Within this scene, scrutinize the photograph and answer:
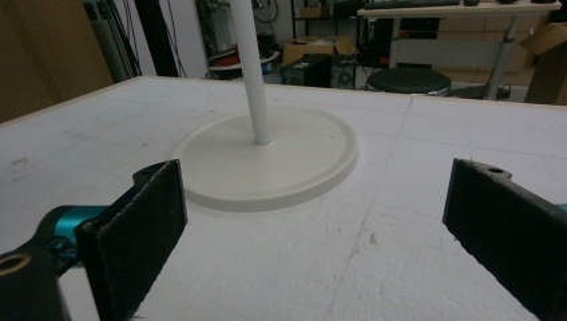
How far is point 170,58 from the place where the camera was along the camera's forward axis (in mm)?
1446

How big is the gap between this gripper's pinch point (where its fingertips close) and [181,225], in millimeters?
48

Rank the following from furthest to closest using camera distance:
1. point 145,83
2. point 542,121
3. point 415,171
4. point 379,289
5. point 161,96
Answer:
1. point 145,83
2. point 161,96
3. point 542,121
4. point 415,171
5. point 379,289

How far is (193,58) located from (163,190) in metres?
2.752

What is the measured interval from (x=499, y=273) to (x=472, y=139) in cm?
28.7

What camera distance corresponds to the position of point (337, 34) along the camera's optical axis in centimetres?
335.7

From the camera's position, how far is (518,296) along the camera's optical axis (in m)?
0.068

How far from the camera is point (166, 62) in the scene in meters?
1.443

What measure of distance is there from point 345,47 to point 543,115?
2628mm

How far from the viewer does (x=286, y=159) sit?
0.952 ft

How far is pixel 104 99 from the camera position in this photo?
0.562m

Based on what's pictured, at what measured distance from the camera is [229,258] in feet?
0.671

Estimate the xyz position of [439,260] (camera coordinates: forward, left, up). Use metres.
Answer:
(0.188, -0.102, -0.065)

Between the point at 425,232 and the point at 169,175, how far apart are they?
19.0cm

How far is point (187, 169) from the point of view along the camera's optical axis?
0.293m

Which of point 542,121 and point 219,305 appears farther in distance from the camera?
point 542,121

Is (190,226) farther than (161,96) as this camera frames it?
No

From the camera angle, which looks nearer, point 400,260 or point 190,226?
point 400,260

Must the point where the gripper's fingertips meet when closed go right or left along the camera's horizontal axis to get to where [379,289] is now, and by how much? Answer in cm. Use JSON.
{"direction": "right", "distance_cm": 4.9}

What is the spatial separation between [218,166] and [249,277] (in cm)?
13.0

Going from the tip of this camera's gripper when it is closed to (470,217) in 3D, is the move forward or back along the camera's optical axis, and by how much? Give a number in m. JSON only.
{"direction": "back", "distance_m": 0.028}

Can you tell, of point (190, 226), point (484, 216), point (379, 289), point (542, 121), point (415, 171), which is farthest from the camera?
point (542, 121)

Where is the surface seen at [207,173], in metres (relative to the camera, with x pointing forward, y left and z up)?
(0.283, 0.073, -0.013)

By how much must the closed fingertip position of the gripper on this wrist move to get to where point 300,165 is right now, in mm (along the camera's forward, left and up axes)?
(168, -8, 2)

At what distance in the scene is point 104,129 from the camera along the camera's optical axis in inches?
17.14

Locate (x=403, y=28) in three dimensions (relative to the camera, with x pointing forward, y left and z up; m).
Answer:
(2.353, -0.977, 1.069)
